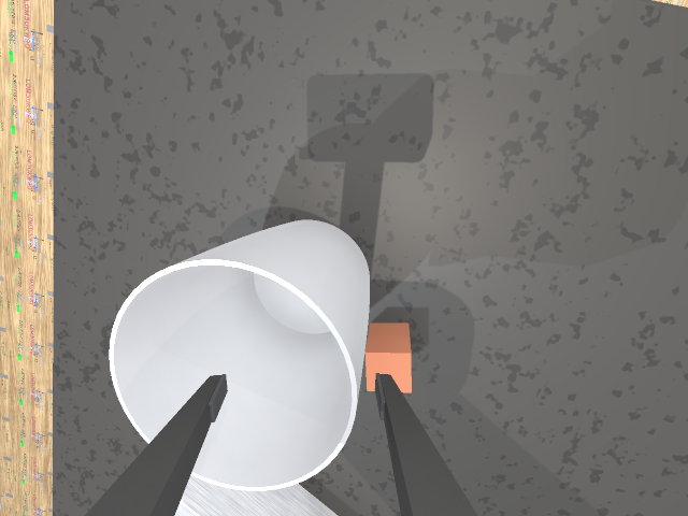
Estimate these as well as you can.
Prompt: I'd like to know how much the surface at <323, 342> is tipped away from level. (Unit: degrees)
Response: 86

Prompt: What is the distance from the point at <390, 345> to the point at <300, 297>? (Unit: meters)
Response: 0.101

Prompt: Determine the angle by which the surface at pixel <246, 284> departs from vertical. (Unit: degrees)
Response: 4

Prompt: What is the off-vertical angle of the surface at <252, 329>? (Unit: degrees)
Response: 3

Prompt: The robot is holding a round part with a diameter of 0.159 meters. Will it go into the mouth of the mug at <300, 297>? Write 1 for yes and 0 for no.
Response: 0

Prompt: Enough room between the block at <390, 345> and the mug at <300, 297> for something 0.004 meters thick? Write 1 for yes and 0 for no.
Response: 1

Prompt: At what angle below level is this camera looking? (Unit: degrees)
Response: 73

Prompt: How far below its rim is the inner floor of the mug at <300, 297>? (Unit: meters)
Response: 0.106

